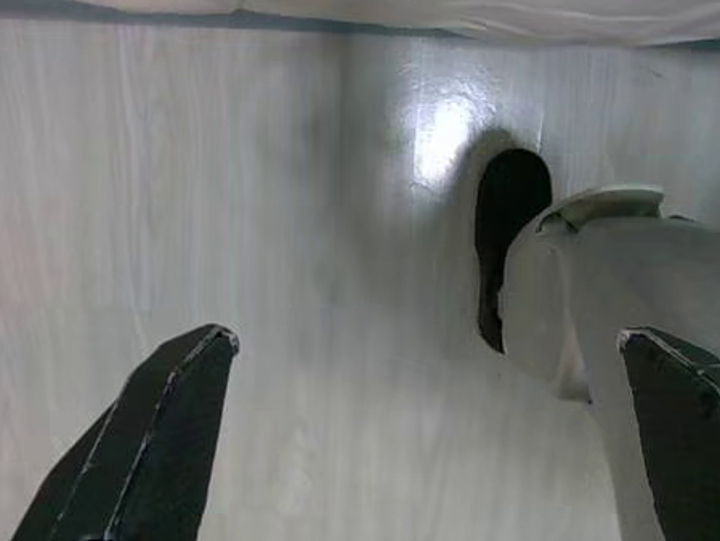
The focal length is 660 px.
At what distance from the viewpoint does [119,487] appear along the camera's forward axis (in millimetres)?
72

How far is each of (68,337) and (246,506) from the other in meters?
0.265

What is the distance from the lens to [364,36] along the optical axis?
59.6 cm

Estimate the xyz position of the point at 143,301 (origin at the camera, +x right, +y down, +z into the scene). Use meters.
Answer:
(-0.222, 0.031, 0.678)

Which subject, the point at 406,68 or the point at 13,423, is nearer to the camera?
the point at 406,68

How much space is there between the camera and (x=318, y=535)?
73.0cm

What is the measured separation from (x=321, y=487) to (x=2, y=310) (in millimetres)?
388

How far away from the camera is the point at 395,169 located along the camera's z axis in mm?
621

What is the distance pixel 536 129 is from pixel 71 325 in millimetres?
511

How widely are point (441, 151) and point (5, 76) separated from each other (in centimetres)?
43.2

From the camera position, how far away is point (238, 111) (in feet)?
2.038

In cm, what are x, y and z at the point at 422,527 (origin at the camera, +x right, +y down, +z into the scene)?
(6.9, 28.5, 71.7)

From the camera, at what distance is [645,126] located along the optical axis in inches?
23.36

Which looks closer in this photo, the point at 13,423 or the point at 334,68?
the point at 334,68

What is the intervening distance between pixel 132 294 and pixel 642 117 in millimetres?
527

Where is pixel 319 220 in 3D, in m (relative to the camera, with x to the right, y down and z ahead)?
(-0.039, -0.048, 0.639)

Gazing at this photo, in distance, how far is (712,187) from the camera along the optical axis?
598 millimetres

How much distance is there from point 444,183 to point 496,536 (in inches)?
15.54

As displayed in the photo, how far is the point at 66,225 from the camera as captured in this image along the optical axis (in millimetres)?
670

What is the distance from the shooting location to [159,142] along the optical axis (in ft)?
2.088
